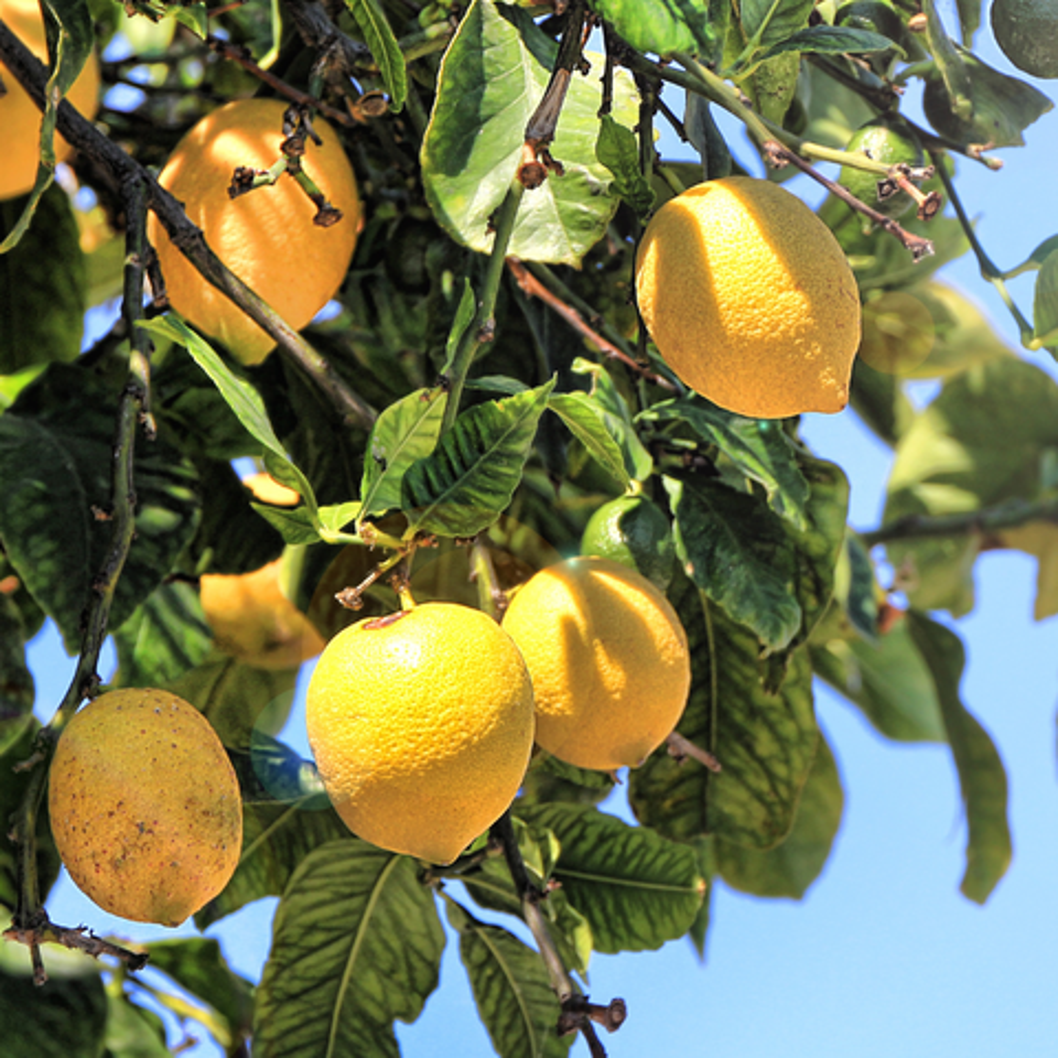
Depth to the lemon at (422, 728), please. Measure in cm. 53.4 cm
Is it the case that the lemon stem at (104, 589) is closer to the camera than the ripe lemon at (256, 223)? yes
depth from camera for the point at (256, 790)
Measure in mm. 617 mm
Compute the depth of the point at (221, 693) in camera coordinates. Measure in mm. 757 mm
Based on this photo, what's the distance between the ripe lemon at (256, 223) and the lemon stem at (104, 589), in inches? 6.7 in
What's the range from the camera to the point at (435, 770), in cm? 53.4 cm
